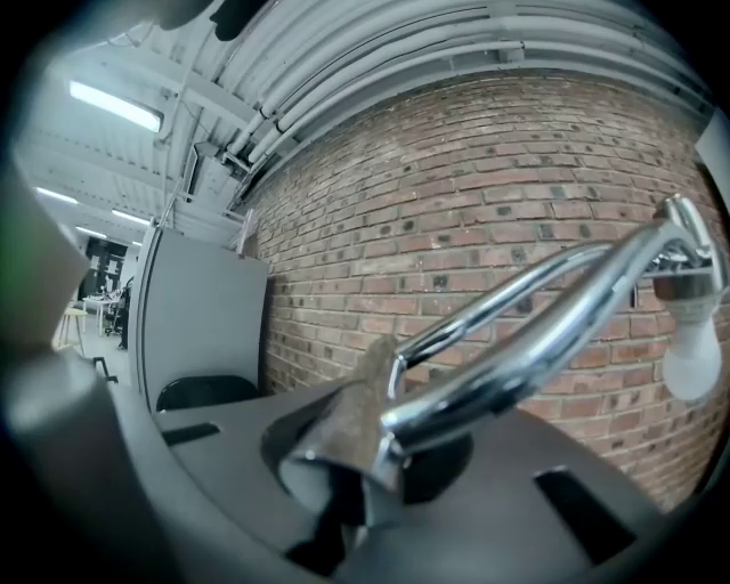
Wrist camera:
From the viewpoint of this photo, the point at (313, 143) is 102.6 centimeters away.
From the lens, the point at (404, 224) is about 49.9 centimeters away.
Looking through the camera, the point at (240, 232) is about 121.3 centimeters away.
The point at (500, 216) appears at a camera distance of 35.5 centimeters.
